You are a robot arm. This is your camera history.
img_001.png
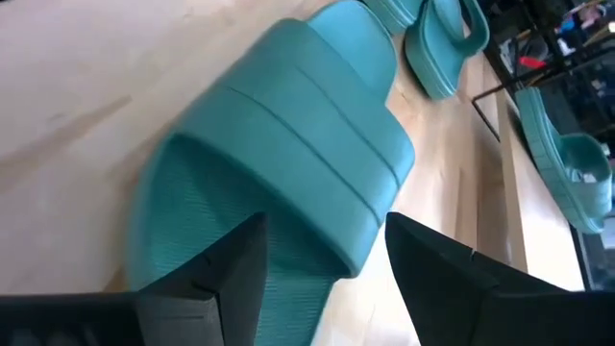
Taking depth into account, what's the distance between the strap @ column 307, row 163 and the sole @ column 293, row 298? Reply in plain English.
I'd say 0.061 metres.
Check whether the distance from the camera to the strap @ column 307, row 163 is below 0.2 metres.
Yes
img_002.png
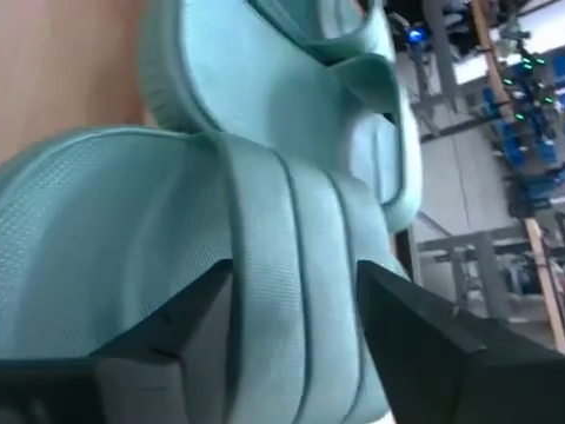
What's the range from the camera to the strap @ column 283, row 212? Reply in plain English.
It's 0.108 metres away.
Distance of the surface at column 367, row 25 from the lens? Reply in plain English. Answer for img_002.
I'd say 0.230 metres.
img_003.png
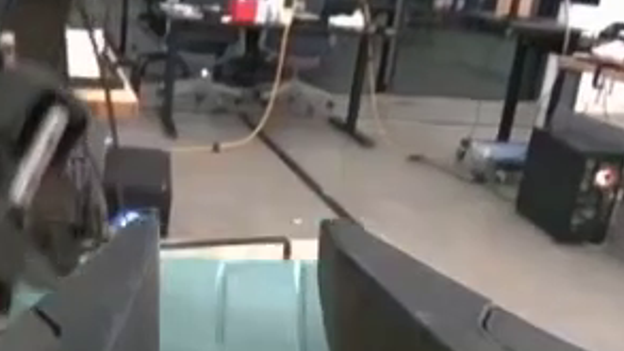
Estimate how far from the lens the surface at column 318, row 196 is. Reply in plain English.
It's about 3.842 metres away.
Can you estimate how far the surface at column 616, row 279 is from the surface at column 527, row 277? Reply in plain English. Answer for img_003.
Straight line: 0.438 metres.
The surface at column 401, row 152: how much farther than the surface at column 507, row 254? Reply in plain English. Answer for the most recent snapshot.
Close to 1.402 metres.
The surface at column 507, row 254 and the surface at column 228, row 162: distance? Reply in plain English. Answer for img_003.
Straight line: 1.617 metres.
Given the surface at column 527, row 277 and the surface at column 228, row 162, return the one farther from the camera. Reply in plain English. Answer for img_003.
The surface at column 228, row 162 is the farther one.
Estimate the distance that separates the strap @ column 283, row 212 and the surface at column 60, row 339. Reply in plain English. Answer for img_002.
About 0.063 metres.
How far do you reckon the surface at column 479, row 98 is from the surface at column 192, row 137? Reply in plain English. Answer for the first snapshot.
About 0.534 metres.
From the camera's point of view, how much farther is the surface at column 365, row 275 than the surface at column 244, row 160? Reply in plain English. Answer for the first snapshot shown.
About 0.095 metres.
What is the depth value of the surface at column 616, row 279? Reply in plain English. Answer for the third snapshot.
It's about 3.404 metres away.
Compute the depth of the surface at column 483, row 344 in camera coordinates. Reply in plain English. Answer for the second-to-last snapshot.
Around 0.062 metres.
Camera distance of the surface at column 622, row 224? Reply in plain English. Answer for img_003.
Roughly 3.846 metres.
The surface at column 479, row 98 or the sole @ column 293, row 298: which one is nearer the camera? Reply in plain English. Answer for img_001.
The sole @ column 293, row 298.
